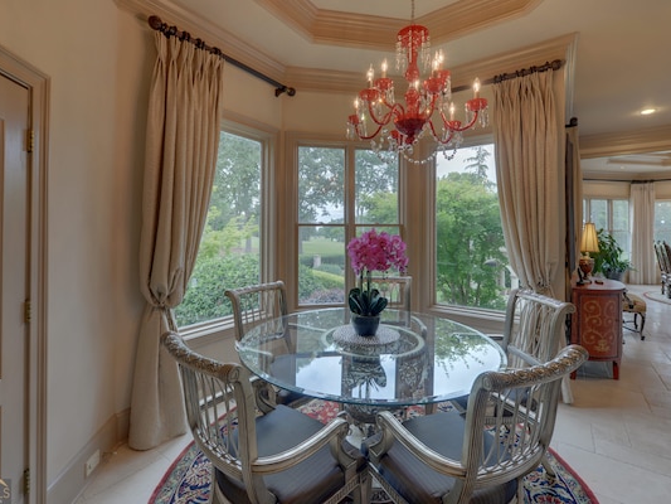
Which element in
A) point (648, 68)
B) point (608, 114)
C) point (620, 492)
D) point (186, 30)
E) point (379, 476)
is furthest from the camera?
point (608, 114)

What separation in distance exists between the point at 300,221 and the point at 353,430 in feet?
6.27

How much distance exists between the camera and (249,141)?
308 centimetres

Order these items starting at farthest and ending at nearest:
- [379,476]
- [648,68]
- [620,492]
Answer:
[648,68] > [620,492] > [379,476]

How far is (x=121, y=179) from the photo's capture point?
2112mm

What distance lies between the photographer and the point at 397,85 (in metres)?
3.36

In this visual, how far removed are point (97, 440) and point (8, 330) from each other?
97 cm

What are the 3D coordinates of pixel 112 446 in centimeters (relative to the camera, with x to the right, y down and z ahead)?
(-139, 122, 209)

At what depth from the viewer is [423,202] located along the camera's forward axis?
137 inches

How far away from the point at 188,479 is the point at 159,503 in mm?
179

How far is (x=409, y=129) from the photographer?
1.87 meters

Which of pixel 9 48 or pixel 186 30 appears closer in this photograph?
pixel 9 48

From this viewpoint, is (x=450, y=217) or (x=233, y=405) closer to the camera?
(x=233, y=405)

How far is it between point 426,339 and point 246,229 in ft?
6.13

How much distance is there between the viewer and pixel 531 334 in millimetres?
2073

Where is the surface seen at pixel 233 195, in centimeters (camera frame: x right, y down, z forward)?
(-90, -49, 293)

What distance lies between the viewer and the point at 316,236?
11.0 ft

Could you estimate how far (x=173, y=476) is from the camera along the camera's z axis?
1880mm

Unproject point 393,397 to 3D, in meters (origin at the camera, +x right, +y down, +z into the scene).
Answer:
(0.23, 0.59, 1.34)

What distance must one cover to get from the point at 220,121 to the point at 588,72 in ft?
11.1

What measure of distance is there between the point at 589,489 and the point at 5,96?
10.9 feet

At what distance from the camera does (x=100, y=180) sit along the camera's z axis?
1.95 metres

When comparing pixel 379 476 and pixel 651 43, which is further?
pixel 651 43
